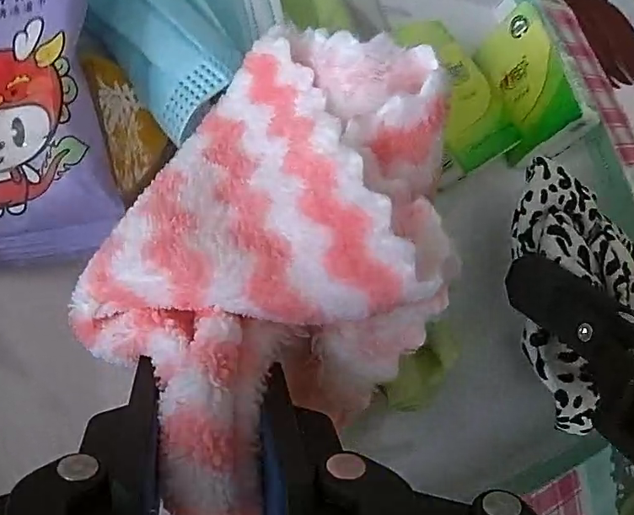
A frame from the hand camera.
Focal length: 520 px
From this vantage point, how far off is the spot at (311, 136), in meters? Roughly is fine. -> 0.11 meters.
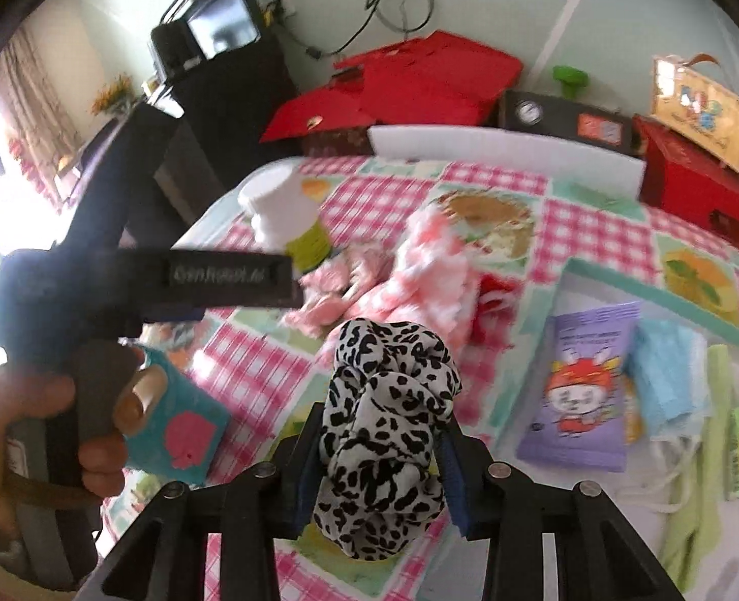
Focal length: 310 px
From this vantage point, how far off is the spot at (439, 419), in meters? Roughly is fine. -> 0.10 meters.
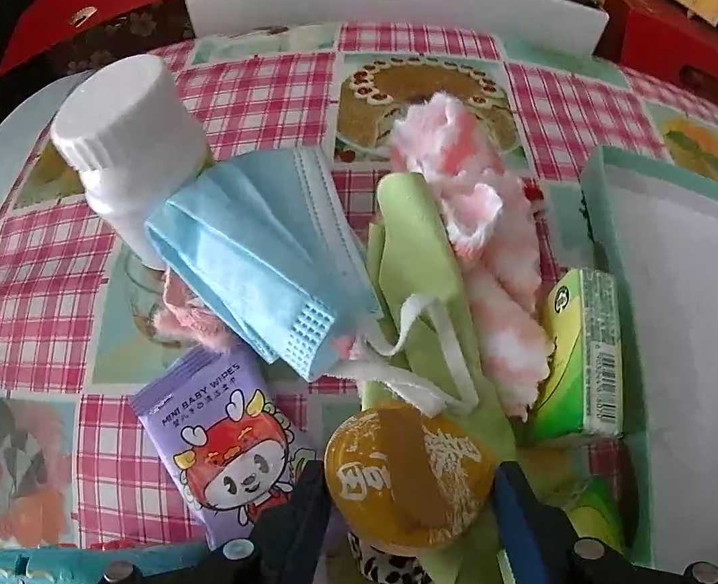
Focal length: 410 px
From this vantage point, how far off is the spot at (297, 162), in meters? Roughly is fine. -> 0.16 meters.
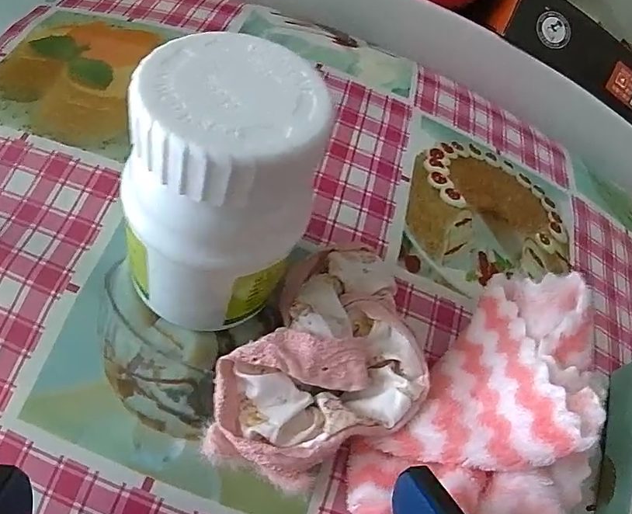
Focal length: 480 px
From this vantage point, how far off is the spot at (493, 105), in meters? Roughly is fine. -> 0.32 meters.
